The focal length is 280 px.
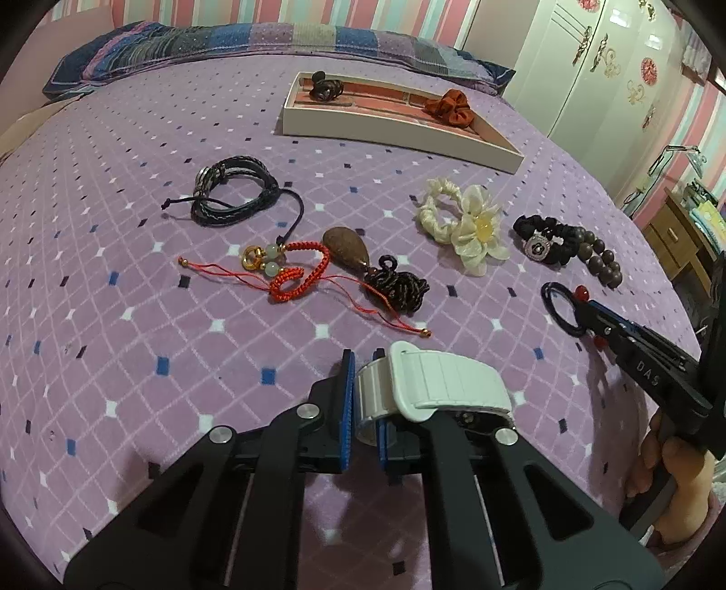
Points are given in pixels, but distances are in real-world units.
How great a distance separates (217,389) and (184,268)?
7.4 centimetres

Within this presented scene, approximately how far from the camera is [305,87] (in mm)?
404

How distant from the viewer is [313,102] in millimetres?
360

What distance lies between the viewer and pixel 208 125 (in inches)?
10.35

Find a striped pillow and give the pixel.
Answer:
[226,43]

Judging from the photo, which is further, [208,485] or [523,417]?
[523,417]

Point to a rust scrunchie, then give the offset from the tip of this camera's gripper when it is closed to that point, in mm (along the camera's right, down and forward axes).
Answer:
(448, 106), offset (148, -348, 259)

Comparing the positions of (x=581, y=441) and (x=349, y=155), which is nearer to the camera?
(x=581, y=441)

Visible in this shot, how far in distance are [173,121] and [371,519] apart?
0.454m

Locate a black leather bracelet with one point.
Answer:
[231, 191]

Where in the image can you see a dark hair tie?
(325, 89)

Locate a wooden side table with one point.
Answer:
[671,231]

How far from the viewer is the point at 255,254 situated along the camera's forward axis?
0.149 meters

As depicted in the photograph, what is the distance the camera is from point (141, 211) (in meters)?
0.155

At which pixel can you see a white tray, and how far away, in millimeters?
[394,129], 287 millimeters

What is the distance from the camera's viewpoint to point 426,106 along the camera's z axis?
16.63 inches

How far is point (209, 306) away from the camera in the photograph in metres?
0.128

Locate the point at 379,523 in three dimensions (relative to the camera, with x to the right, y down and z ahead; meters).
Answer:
(0.007, 0.096, 0.086)

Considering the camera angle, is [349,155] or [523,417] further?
[349,155]

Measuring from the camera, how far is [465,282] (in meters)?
0.178

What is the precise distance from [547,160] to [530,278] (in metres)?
0.477

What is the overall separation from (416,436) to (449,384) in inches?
0.77

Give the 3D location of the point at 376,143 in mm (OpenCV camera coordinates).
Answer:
(17, -174, 301)
